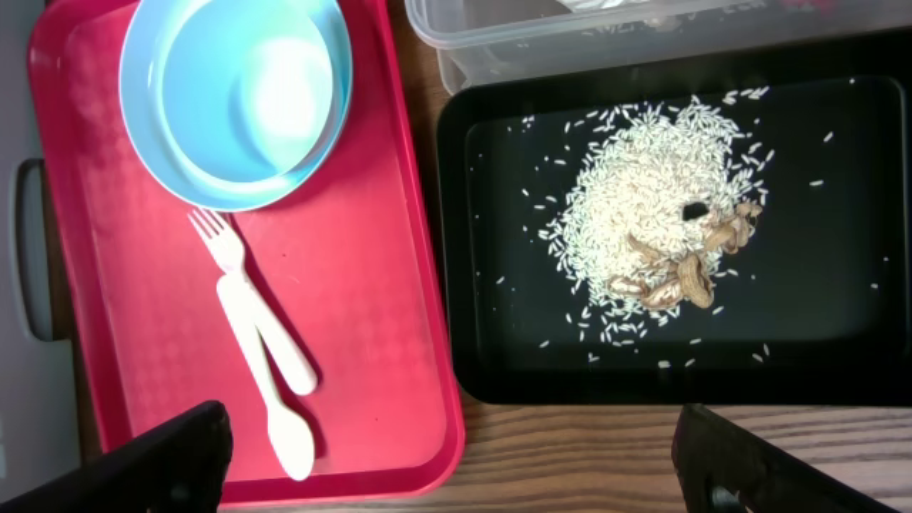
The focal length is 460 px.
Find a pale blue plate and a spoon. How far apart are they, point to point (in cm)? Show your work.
Pale blue plate: pixel (220, 161), depth ≈ 32.8 cm
Spoon: pixel (289, 429), depth ≈ 33.4 cm
Gap across the image ≈ 19.9 cm
Depth gap = 33.4 − 32.8 = 0.6 cm
Straight-line distance = √(gap across the image² + depth gap²) = √(19.9² + 0.6²) = 19.9 cm
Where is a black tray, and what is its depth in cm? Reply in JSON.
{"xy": [828, 248], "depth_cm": 26.2}
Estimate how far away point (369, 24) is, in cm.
31.4
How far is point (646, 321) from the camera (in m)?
0.286
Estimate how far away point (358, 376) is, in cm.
33.1
